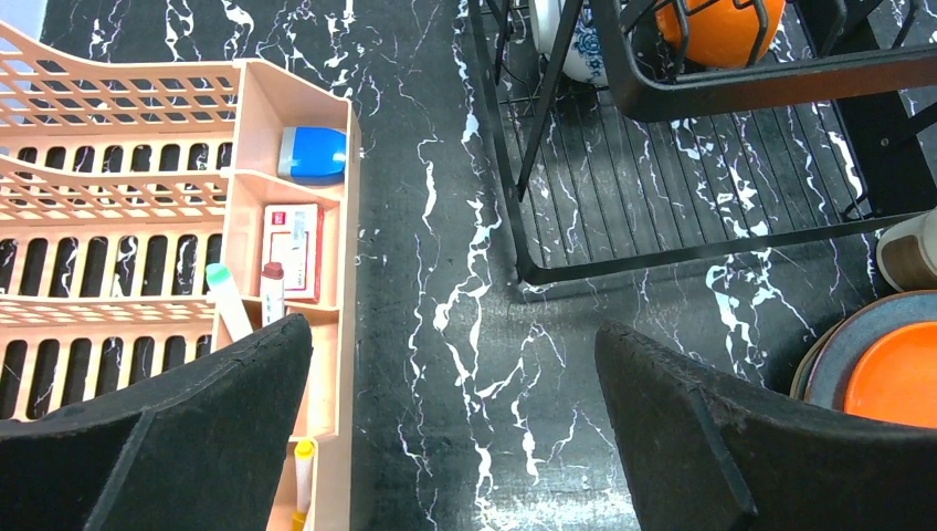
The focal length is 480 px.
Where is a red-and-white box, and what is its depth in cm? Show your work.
Pixel: (291, 220)
Opposite edges: (263, 250), (321, 253)
Size in pixels = sqrt((321 - 263)^2 + (253 - 250)^2) = 58 px
True size: about 4.1 cm
Depth = focal length * true size / size in pixels = 480 * 4.1 / 58 = 33.9 cm
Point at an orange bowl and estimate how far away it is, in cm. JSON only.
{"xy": [724, 27], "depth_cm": 34.1}
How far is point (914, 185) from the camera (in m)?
0.333
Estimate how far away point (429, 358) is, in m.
0.356
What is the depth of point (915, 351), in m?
0.330
